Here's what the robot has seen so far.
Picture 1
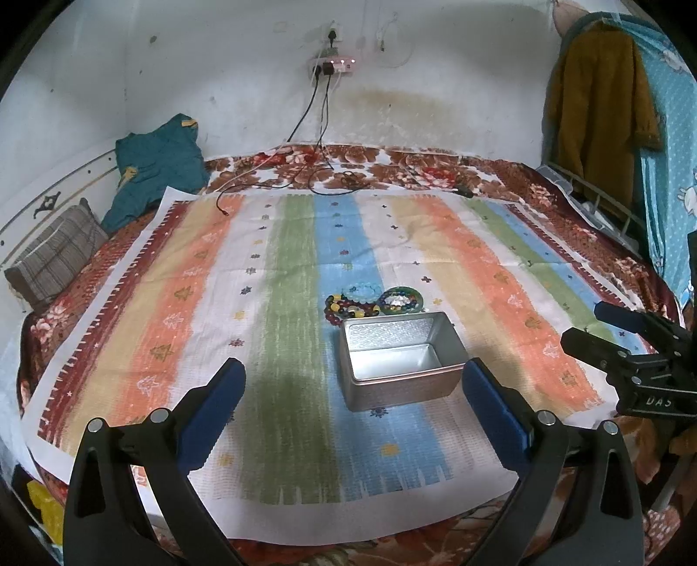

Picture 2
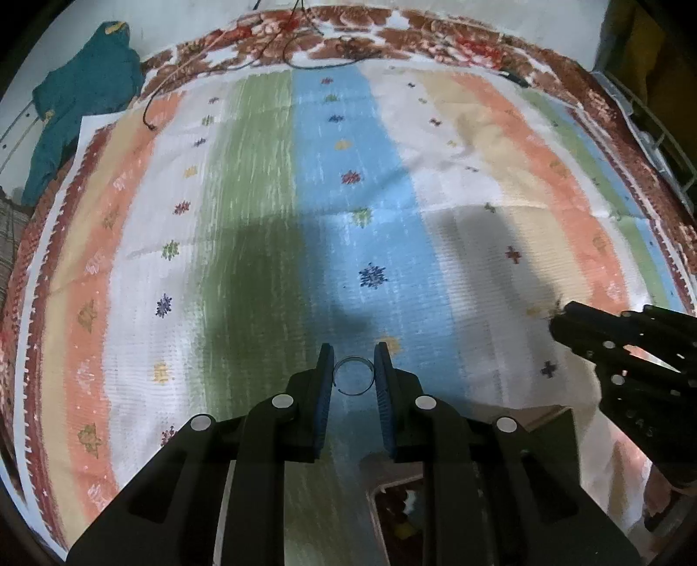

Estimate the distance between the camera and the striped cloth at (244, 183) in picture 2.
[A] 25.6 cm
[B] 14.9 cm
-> A
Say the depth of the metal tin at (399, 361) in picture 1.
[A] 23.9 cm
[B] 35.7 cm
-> B
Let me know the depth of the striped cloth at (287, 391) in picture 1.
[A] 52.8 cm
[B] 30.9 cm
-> B
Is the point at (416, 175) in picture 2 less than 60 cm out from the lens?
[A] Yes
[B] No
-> A
